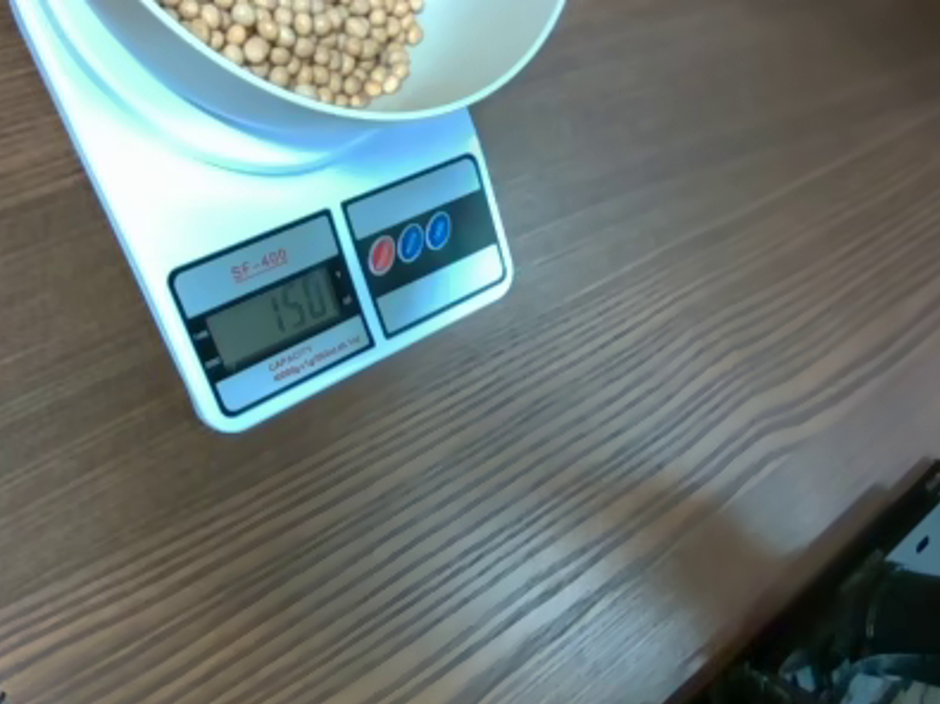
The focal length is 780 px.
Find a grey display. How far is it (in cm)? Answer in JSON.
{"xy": [265, 322], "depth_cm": 27.6}
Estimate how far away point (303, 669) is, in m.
0.31
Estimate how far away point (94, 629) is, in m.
0.27
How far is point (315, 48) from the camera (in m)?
0.24
